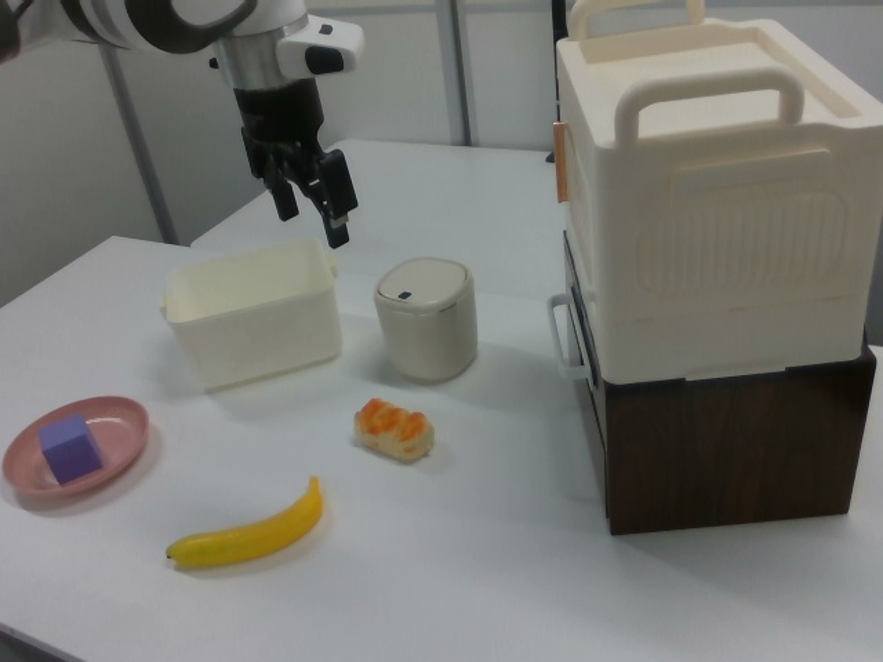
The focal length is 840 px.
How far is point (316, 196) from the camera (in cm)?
79.8
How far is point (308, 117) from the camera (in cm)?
76.7
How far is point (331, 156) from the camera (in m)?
0.77
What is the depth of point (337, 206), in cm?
78.2
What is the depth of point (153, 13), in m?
0.61
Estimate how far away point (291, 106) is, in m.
0.75
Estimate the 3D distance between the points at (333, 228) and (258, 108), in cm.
13.3
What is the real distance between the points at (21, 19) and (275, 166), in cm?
25.1
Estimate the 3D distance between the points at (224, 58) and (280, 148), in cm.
10.5
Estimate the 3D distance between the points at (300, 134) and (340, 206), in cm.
7.4
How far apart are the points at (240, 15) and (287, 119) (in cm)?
10.9
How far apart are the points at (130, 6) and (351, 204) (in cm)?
25.9
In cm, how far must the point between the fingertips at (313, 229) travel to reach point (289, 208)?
4.5
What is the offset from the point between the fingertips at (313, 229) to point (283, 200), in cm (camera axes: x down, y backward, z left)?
-3.2, -1.3, 3.4
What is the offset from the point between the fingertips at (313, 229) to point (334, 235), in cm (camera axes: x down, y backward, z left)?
1.1, 4.5, -2.7
